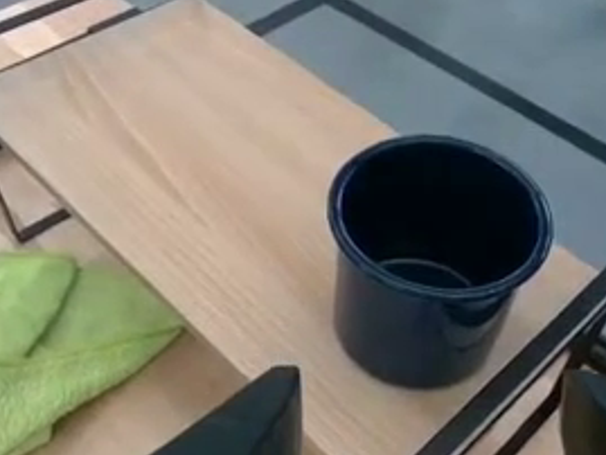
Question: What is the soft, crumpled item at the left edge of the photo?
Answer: It is a cloth.

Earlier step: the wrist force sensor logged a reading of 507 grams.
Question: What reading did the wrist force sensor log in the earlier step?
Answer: It logged 507 grams.

Question: Give me the width of the navy mug at pixel x=435, y=260, please.
Answer: 9.2 centimeters

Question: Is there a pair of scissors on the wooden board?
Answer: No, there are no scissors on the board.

Question: In terms of depth, which comes first from the camera: the green cloth at pixel x=30, y=352 or the navy mug at pixel x=435, y=260?
Answer: the navy mug

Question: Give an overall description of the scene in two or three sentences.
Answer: A dark blue cup stands on a light wooden shelf with black metal framing around it. A crumpled green cloth lies on a wooden surface below to the left. Dark gripper fingers show at the bottom and right edges, and the floor behind is grey with dark lines.

